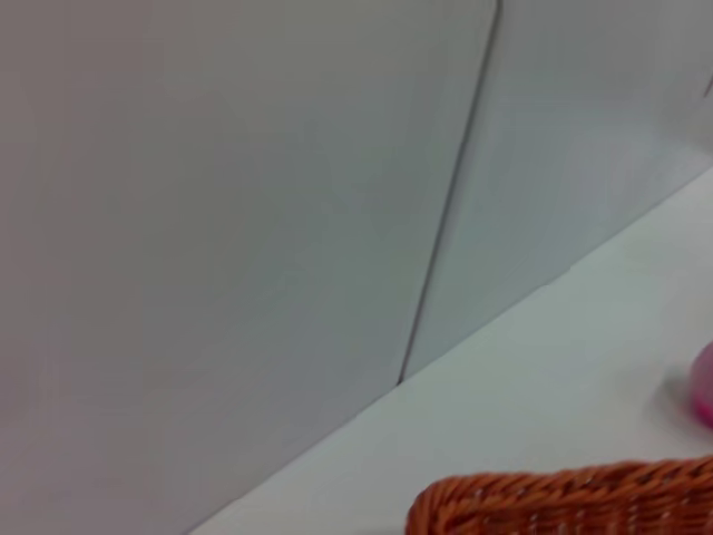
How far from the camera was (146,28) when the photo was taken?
0.181 meters

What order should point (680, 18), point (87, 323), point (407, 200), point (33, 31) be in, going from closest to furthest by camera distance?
point (33, 31)
point (87, 323)
point (407, 200)
point (680, 18)

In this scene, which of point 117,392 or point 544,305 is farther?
point 544,305

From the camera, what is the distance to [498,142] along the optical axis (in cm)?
36.1

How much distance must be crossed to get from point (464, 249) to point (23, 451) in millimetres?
254

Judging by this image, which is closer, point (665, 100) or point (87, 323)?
point (87, 323)

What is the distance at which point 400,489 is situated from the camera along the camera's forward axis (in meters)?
0.364

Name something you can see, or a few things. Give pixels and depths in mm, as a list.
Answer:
- peach [704, 385]: 438 mm

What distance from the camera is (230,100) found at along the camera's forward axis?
215mm

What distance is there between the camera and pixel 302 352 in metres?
0.321

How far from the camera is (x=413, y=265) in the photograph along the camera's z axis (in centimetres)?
36.1

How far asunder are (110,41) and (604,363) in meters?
0.399

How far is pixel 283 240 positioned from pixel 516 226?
0.708ft

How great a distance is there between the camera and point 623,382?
18.11 inches

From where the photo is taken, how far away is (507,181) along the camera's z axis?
1.288 ft

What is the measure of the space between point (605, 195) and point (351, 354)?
29.0cm

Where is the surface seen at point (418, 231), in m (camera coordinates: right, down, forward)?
(0.035, -0.020, 0.346)

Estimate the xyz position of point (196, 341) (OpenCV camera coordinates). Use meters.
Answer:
(-0.058, 0.027, 0.260)
